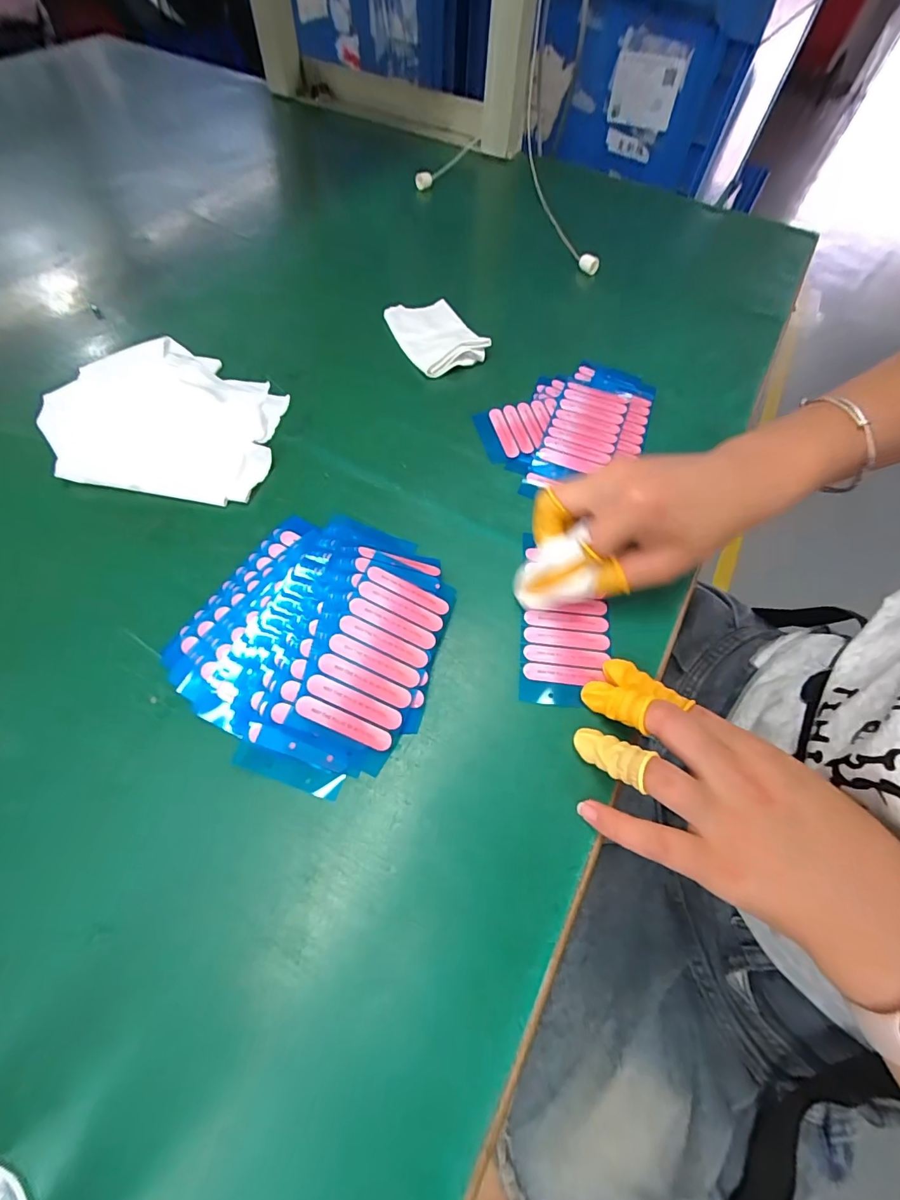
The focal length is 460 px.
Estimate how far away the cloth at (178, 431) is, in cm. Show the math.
Edges: (43, 397), (273, 435)
True size ≈ 17.6 cm
Size in the image = √((273 − 43)² + (435 − 397)²) = 233 px
Distance = focal length × true size ÷ size in the image = 460 × 17.6 ÷ 233 = 34.7 cm
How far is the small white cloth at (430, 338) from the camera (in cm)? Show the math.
Edges: (397, 305), (469, 366)
True size ≈ 8.5 cm
Size in the image = √((469 − 397)² + (366 − 305)²) = 94 px
Distance = focal length × true size ÷ size in the image = 460 × 8.5 ÷ 94 = 41.6 cm
